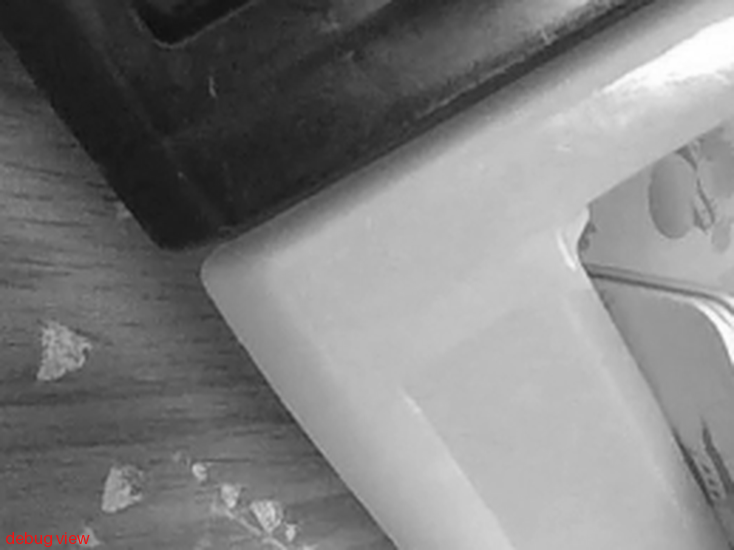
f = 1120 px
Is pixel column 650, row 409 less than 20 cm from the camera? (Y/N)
Y
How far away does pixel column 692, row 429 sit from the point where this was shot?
10.2 cm
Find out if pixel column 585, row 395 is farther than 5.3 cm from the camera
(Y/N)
Y
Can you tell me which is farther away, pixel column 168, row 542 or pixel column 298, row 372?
pixel column 168, row 542
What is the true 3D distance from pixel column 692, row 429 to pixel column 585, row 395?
1.2 cm
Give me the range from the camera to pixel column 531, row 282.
9.1 cm
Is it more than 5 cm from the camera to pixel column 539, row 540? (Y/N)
Y
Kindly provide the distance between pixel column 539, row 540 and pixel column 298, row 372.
3.0 cm
